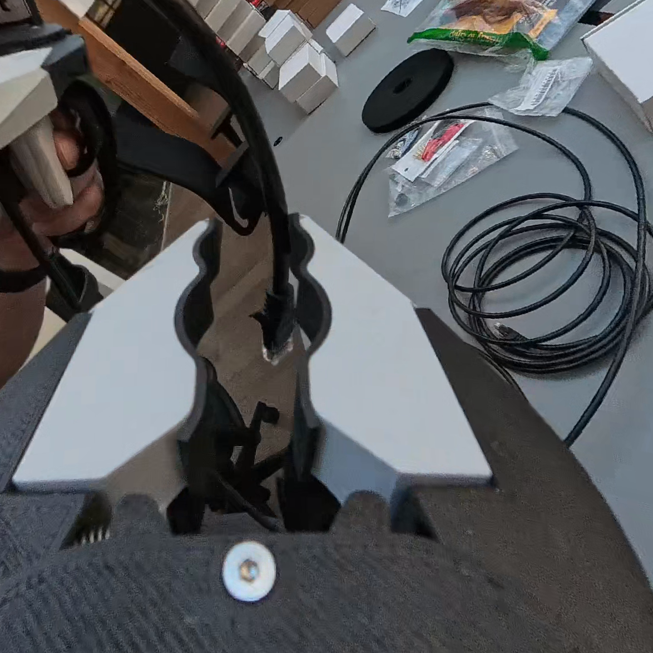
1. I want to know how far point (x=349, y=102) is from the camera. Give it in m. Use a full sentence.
Point (x=349, y=102) has a depth from the camera of 1.006 m.
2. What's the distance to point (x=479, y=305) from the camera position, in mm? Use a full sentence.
Point (x=479, y=305) is at a depth of 533 mm.
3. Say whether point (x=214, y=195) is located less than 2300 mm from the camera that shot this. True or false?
True.
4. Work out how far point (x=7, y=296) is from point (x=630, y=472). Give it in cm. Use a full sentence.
The segment joining point (x=7, y=296) and point (x=630, y=472) has a length of 48.8 cm.
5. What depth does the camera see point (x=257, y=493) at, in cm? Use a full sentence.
The distance between the lens and point (x=257, y=493) is 150.4 cm.
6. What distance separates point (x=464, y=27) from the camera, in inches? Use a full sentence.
The range from the camera to point (x=464, y=27) is 28.6 in.
